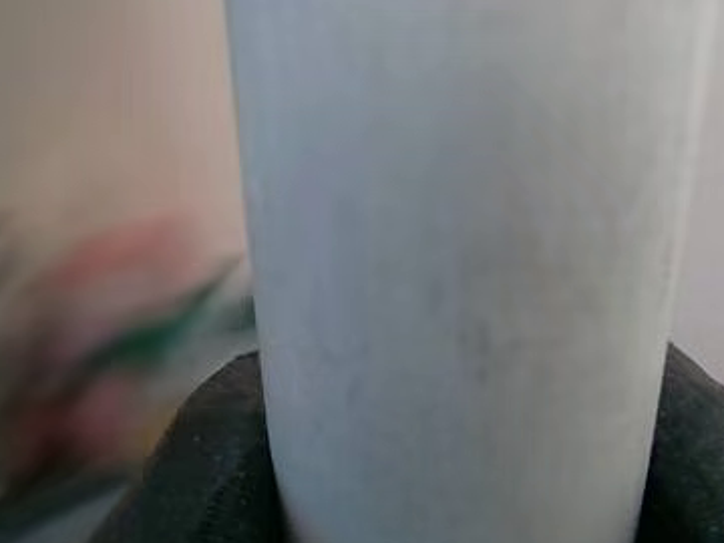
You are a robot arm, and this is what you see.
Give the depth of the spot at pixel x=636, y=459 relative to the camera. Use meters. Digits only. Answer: 0.064
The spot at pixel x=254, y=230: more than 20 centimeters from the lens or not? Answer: No
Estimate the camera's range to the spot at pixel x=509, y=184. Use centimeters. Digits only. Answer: 5.4
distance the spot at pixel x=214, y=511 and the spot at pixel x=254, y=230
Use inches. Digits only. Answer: 0.9
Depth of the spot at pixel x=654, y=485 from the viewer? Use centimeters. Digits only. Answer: 6.7
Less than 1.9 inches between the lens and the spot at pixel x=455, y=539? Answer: No
